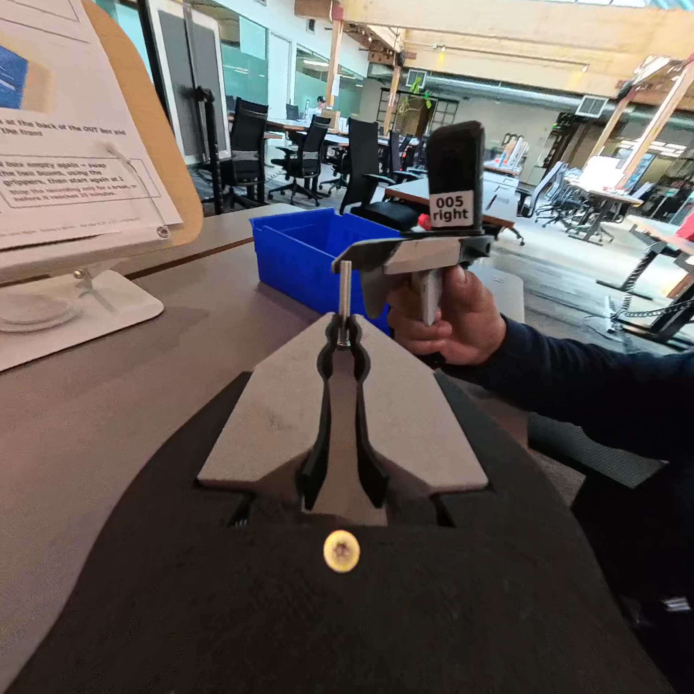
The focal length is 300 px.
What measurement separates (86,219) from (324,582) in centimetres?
36.7

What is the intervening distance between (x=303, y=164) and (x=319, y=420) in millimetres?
4180

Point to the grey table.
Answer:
(105, 412)

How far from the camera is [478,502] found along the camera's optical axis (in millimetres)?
61

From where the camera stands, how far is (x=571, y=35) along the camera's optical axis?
4774 mm

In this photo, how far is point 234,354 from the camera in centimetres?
36.2

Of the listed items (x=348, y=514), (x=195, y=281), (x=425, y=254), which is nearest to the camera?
(x=425, y=254)

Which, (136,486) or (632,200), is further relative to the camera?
(632,200)

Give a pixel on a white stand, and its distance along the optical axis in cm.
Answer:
(86,316), 36.4 cm

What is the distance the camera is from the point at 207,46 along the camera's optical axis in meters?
0.746

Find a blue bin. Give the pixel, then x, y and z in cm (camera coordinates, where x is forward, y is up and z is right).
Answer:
[293, 266], at (45.6, 12.5, -8.3)

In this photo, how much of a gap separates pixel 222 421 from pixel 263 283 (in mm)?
473

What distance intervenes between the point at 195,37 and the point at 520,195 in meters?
4.249

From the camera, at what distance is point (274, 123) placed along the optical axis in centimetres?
333.7

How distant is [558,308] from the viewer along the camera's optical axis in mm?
2685

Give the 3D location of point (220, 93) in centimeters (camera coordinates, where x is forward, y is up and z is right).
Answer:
(83.0, 71.6, -35.7)

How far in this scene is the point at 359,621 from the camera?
43 mm

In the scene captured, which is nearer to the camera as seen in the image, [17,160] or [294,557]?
[294,557]

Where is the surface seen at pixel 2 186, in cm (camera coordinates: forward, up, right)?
(23.5, 12.9, -27.6)

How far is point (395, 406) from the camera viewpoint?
0.083 m
